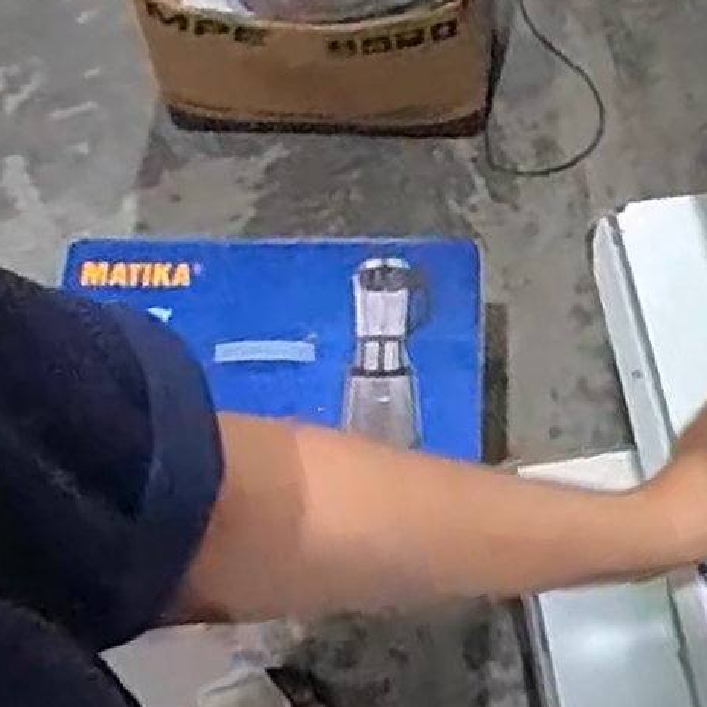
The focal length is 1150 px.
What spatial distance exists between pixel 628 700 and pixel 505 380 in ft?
1.444

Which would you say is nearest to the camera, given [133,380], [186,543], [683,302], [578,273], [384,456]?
[133,380]

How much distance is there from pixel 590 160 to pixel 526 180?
92mm

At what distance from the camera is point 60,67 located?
164.1 cm

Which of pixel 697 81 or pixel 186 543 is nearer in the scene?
pixel 186 543

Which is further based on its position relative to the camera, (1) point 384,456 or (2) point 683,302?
(2) point 683,302

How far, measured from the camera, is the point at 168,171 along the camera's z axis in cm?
157.9

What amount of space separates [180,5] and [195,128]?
0.253 meters

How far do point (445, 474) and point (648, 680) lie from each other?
0.785 metres

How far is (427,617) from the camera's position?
1289mm

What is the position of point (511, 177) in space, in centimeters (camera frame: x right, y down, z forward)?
(21.5, -24.0, 153.8)

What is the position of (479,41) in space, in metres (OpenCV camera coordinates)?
(0.155, -0.386, 1.383)

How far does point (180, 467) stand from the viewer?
1.010 ft

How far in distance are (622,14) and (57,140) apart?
843 mm

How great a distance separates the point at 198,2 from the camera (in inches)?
53.13

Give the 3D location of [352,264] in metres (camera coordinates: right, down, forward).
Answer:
(0.000, -0.089, 1.137)

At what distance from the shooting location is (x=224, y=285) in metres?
1.144

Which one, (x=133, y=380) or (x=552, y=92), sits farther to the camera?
(x=552, y=92)

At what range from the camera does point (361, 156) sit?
61.38 inches

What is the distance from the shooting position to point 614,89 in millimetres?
1602

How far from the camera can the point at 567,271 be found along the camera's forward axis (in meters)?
1.457

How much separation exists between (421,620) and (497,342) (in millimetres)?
373

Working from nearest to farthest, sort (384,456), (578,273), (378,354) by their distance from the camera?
(384,456) < (378,354) < (578,273)
